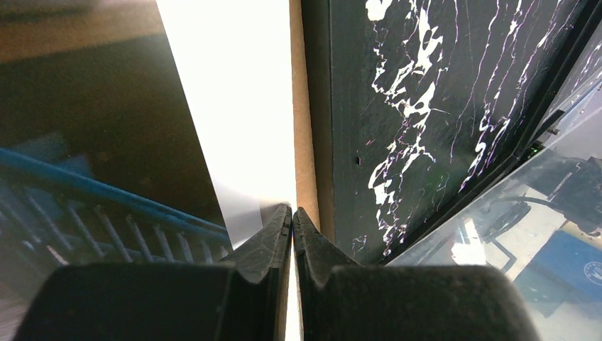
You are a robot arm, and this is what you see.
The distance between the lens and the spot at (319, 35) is 10 cm.
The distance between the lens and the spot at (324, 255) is 9 cm.
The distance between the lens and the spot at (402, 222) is 29 cm.
